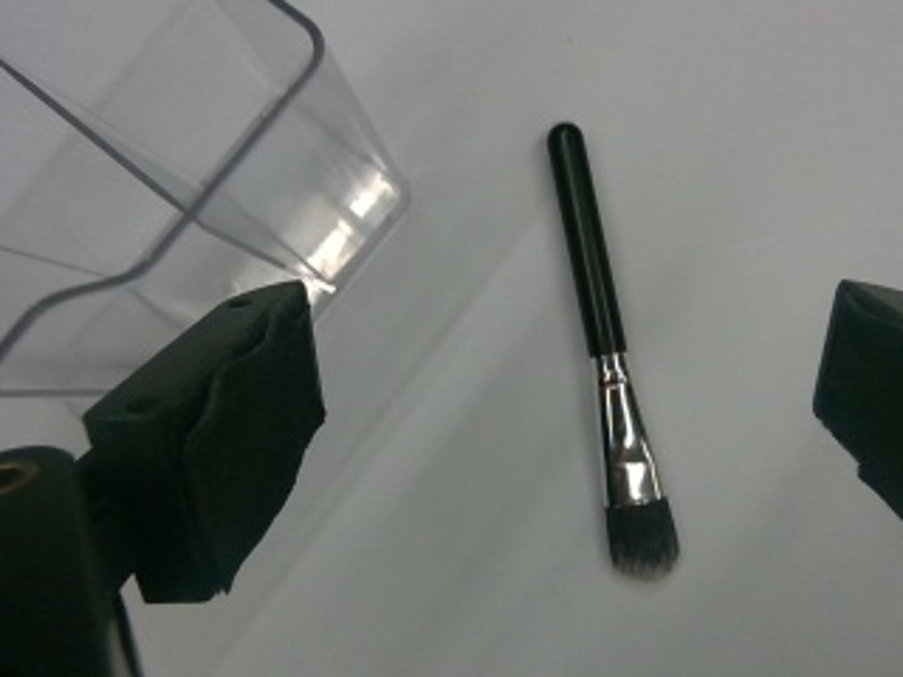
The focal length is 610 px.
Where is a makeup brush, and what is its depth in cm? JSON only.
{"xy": [610, 368], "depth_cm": 19.2}
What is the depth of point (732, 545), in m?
0.190
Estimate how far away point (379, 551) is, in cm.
19.2
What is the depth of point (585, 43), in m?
0.206
